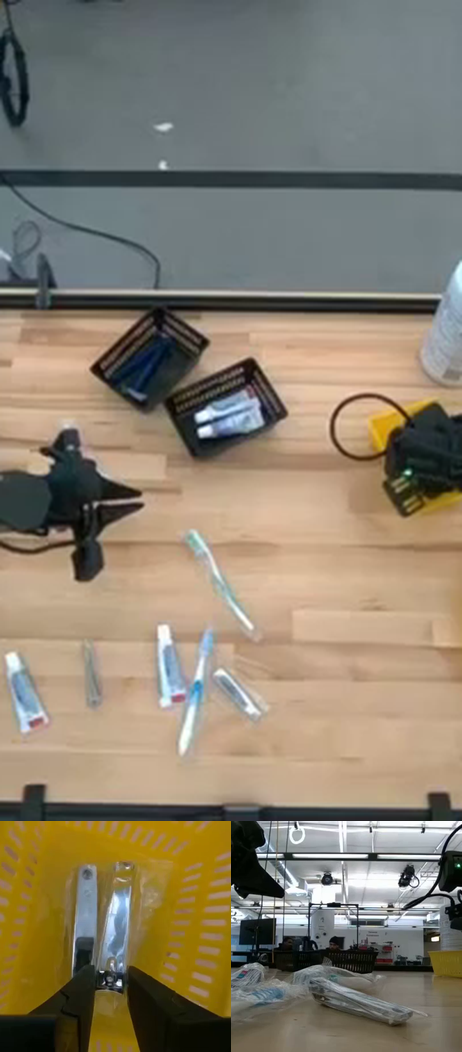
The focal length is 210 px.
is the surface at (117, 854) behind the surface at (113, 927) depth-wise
Yes
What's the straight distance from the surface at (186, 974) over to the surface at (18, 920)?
About 0.097 m
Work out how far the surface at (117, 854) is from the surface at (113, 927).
About 0.052 m
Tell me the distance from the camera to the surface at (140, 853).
About 0.135 m
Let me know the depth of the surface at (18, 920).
About 0.109 m
